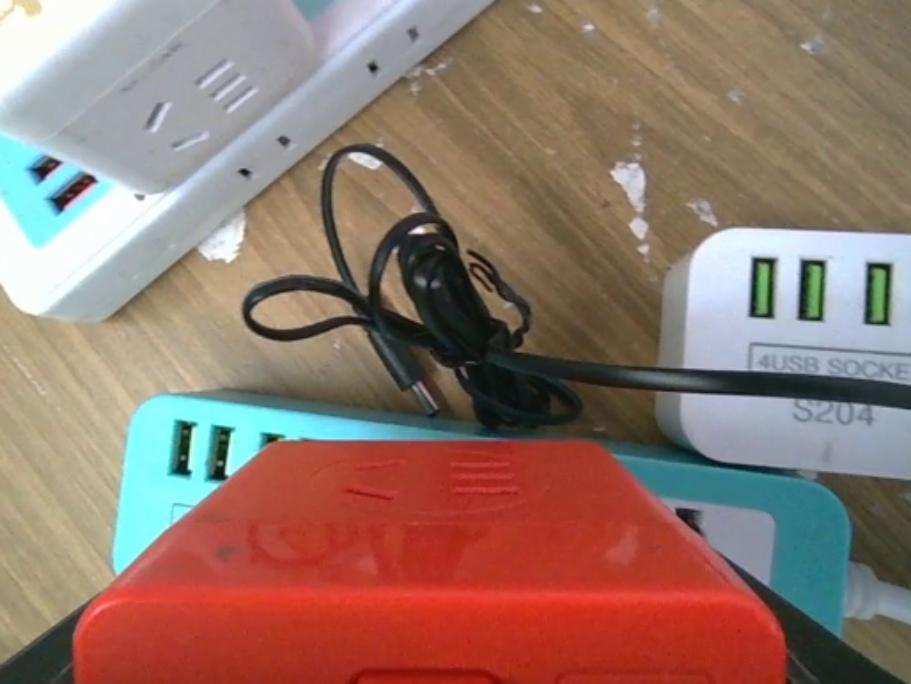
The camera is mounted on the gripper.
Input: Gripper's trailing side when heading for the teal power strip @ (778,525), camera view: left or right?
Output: left
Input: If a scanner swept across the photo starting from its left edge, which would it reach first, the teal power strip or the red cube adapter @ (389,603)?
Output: the red cube adapter
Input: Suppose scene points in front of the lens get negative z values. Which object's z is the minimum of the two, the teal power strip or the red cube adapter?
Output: the teal power strip
